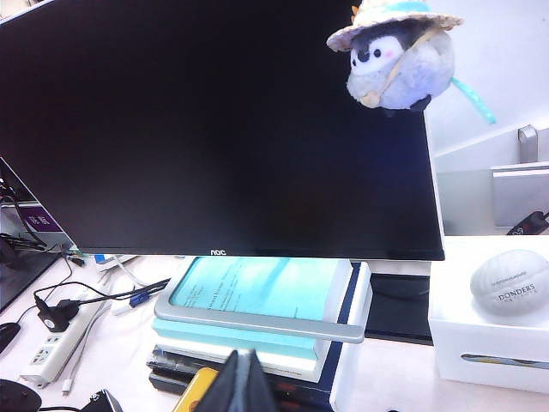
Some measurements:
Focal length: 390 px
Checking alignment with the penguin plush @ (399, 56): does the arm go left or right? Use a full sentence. The lateral correction needed for the penguin plush @ (399, 56) is to the right.
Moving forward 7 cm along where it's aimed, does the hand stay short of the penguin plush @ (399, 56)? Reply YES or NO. YES
